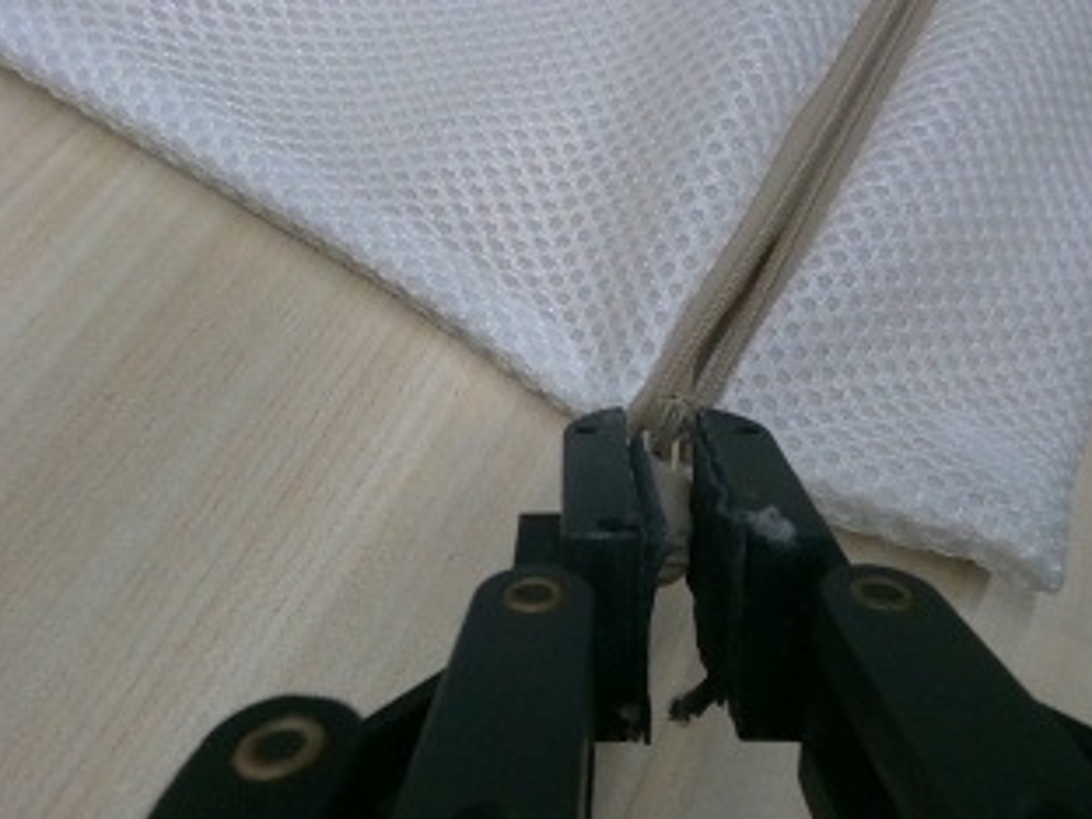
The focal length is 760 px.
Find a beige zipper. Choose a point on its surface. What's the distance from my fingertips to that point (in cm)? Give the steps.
Where the fingertips would meet: pixel (663, 470), depth ≈ 11.4 cm
Beige zipper: pixel (705, 369), depth ≈ 12.5 cm
Forward = object depth − fingertip depth = 12.5 − 11.4 = 1.1 cm
Right of the fingertips ≈ 0.8 cm
Down from the fingertips ≈ -1.6 cm
Total distance = √(forward² + right² + down²) = √(1.1² + 0.8² + (-1.6)²) = 2.1 cm
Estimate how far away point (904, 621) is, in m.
0.064
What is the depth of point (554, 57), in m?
0.159
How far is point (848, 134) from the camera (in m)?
0.150
